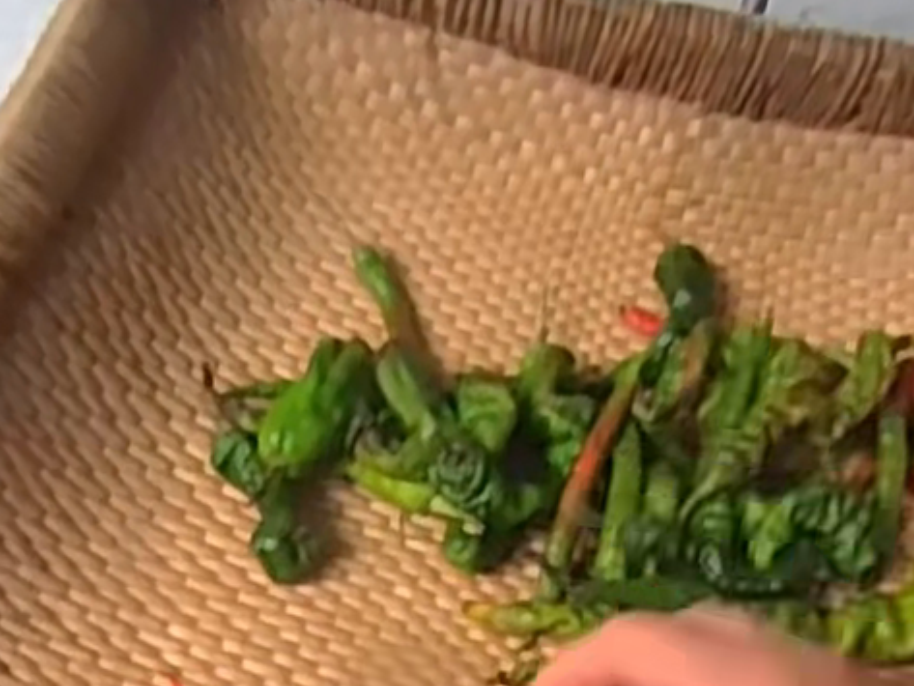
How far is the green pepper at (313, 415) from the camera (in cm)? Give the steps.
Edges: (348, 339), (283, 474)
Actual size: about 6.4 cm
Apparent size = sqrt((348 - 283)^2 + (474 - 339)^2) = 150 px
Focal length: about 1340 px
Distance = focal length * actual size / apparent size = 1340 * 6.4 / 150 = 57.2 cm
